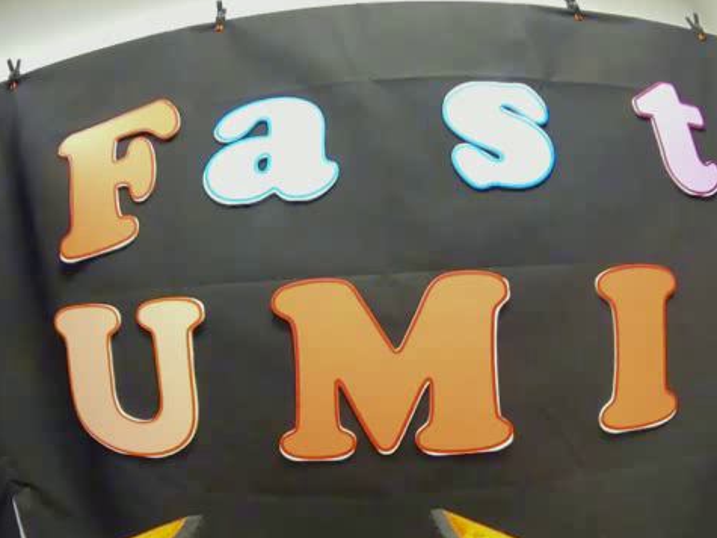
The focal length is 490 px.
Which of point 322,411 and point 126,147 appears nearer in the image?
point 322,411

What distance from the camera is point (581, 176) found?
0.734 metres

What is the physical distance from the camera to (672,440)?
616 mm

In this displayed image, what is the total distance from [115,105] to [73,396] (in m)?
0.670

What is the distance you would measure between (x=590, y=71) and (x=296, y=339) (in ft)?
2.593

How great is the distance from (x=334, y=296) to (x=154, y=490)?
482 mm

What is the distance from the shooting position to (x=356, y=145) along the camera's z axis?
778 millimetres

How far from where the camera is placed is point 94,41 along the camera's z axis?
1.010 meters

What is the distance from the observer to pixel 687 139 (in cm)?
73.8

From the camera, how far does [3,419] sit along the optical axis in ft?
2.410

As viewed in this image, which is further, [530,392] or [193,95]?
[193,95]

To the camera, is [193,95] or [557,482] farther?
[193,95]

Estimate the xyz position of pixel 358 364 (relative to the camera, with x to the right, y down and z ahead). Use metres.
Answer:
(0.001, 0.158, 0.686)

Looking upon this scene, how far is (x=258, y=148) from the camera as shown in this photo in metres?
0.796

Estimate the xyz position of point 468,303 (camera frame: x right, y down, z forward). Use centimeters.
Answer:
(16.3, 5.4, 69.3)

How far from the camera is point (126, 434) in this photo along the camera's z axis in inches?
27.66

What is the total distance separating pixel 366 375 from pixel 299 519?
0.279 meters

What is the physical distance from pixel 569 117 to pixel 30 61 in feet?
4.385

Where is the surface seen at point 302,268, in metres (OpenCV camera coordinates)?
(-0.085, -0.002, 0.733)

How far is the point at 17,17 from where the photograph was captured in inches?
40.16

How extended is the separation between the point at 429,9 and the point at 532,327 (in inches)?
28.61
